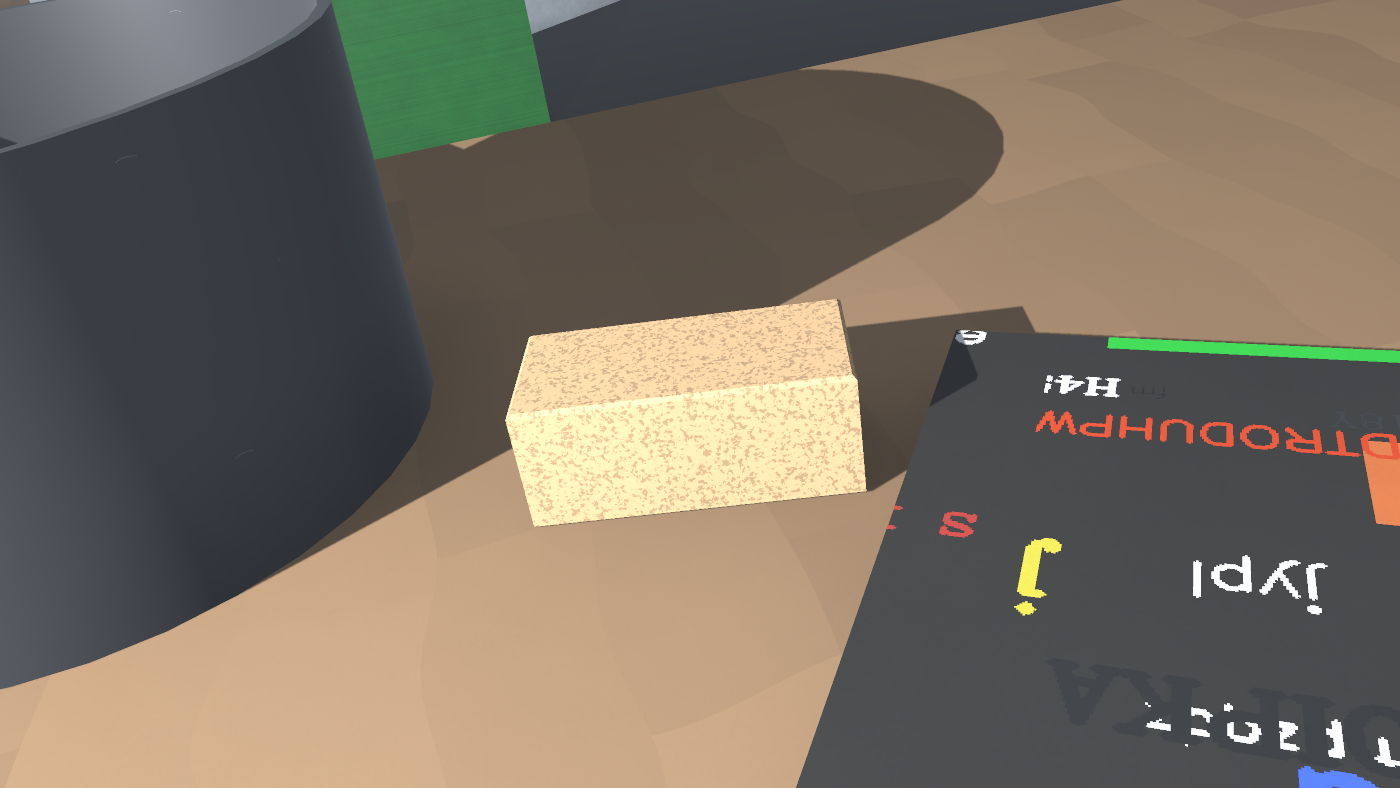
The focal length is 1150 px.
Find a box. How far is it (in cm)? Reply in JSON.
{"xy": [688, 414], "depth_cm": 22.0}
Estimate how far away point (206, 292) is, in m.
0.208
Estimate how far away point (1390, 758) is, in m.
0.147
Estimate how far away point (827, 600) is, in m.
0.205
